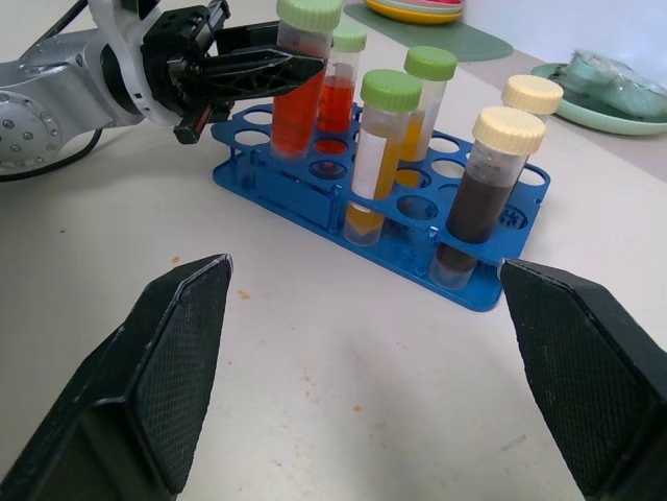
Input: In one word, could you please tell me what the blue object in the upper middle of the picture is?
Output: Rack
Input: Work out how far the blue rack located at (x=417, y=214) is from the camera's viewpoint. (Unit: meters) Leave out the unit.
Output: 0.280
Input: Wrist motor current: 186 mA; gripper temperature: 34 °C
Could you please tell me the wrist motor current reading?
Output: 186 mA
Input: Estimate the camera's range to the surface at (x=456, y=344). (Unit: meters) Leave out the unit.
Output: 0.246
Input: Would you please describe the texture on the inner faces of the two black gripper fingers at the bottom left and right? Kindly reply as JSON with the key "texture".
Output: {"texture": "fine mesh"}
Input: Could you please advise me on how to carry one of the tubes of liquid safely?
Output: Grip it gently and keep it upright.
